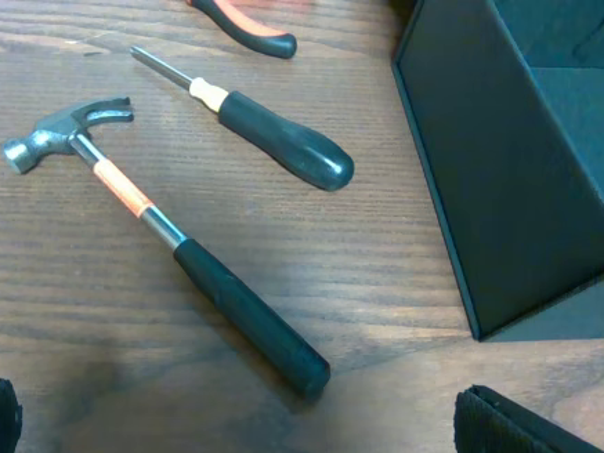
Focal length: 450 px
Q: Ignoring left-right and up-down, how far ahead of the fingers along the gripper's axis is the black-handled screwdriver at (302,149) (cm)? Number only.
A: 14.7
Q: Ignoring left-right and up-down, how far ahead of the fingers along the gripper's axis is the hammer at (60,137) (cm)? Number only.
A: 14.7
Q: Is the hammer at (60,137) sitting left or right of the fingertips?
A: left
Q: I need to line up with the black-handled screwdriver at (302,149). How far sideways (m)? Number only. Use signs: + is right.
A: 0.031
